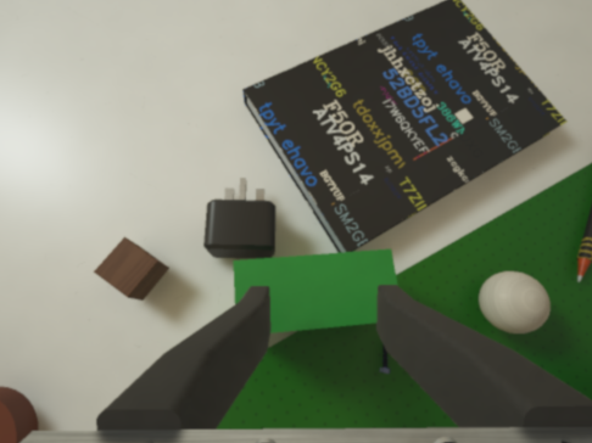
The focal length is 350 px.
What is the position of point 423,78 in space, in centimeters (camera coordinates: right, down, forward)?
(10.3, -11.5, 27.9)

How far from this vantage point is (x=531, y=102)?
280 mm

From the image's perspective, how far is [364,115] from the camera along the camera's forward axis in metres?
0.265

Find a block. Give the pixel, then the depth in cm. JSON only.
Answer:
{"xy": [318, 287], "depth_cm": 18.2}

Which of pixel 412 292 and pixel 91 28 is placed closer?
pixel 412 292

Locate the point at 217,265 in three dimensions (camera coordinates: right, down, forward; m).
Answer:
(-0.055, 0.031, 0.243)

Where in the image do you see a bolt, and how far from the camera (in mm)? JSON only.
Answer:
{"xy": [385, 364], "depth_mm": 226}

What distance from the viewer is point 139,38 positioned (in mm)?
293

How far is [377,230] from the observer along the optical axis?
0.239m

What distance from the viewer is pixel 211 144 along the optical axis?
270 mm

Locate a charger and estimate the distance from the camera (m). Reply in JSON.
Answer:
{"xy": [240, 225], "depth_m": 0.217}

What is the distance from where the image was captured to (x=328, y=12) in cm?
31.6

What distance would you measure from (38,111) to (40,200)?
0.074m

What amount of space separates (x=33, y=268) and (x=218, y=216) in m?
0.133

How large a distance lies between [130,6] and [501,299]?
1.210ft

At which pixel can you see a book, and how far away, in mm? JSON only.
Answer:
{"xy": [398, 119], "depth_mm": 266}

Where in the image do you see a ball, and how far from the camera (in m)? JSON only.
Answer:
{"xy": [514, 302], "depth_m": 0.211}

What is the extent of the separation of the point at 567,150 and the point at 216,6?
12.90 inches

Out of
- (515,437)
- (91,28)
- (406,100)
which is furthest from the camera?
(91,28)

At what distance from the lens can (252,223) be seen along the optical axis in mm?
218

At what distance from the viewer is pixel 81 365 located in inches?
8.64

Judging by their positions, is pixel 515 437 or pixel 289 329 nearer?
pixel 515 437
